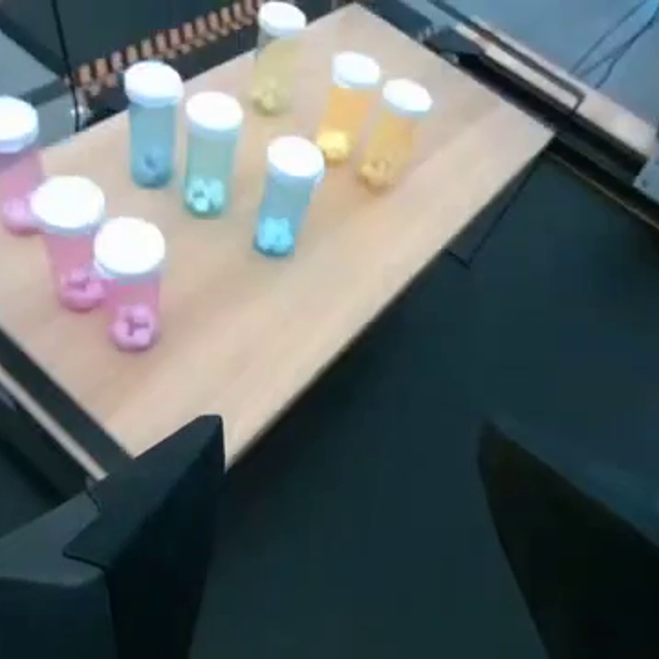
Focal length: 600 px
Along the gripper's axis, how far is the white-capped pink medicine bottle near (68, 198) ahead of the jaws? No need to be exact. Reply in plain English.
Estimated 14 cm.

Along the gripper's axis, how far is the yellow bottle near (354, 66) ahead of the jaws? No need to be exact. Reply in plain English.
Estimated 26 cm.

Along the gripper's axis, how far is the white cap near (4, 118) ahead of the jaws? No need to be exact. Reply in plain English.
Estimated 16 cm.

Move the end effector until it points at the yellow bottle near (354, 66) — how far in each direction, sideways and vertical? No need to be exact. Reply in plain English.
Move the gripper 2 cm right and 8 cm up.

What lateral offset do the fingertips have to make up to be aligned with the white cap near (4, 118)? No need to be exact. Reply in plain English.
13 cm left or so.

In the wrist camera's image, what's the vertical gap between the white-capped pink medicine bottle near (68, 198) and the gripper's pointing direction? No need to be exact. Reply in plain English.
The white-capped pink medicine bottle near (68, 198) is 3 cm up.

